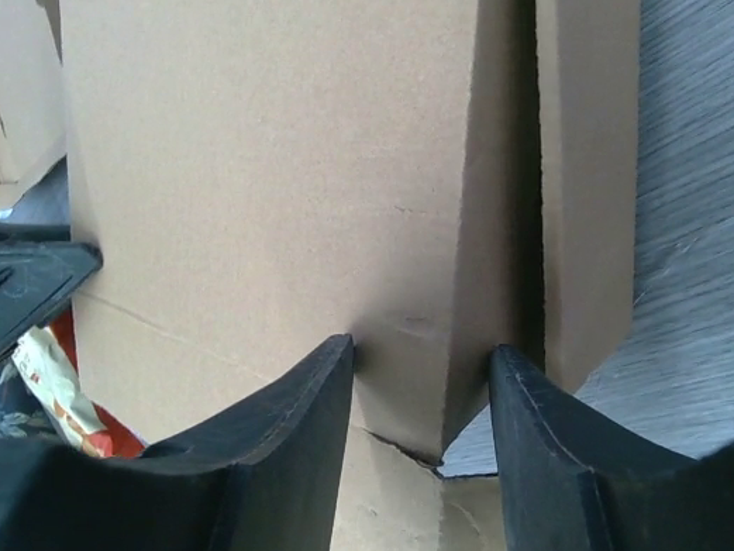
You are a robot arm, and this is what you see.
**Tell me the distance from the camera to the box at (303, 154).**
6.3 inches

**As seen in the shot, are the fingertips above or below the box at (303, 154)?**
below

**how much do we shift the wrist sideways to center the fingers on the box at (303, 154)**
left 1.3 inches

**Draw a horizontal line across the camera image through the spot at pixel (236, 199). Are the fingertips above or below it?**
below

